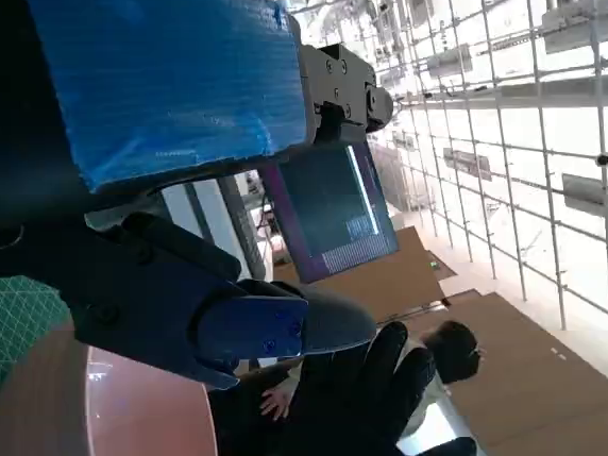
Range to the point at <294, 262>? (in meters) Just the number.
1.44
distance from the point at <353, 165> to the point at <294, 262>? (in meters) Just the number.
0.38
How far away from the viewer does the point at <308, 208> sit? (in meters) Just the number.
1.38
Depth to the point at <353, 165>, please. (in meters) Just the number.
1.35
